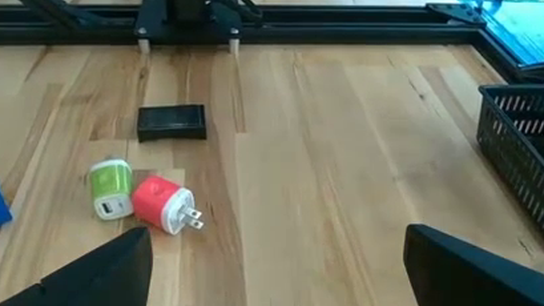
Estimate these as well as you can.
Would you say the spot at pixel <363, 132> is behind the spot at pixel <185, 237>, depth-wise, from the camera's view? Return a boolean.
Answer: true
Which of these is closer to the viewer: the spot at pixel <358, 264> or the spot at pixel <395, 160>? Reply in plain English.
Answer: Looking at the spot at pixel <358, 264> and the spot at pixel <395, 160>, what sits nearer the lens is the spot at pixel <358, 264>.
What depth would a depth sensor at the camera report for the spot at pixel <39, 177>? Reply in plain English.
Answer: Measured from the camera, the spot at pixel <39, 177> is 338 mm away.
How far back from the lens is the spot at pixel <224, 270>? Reply in plain English.
Answer: Looking through the camera, the spot at pixel <224, 270> is about 288 mm away.
Camera distance of the spot at pixel <181, 269>? Reply in plain English.
Answer: The spot at pixel <181, 269> lies at roughly 286 mm from the camera.
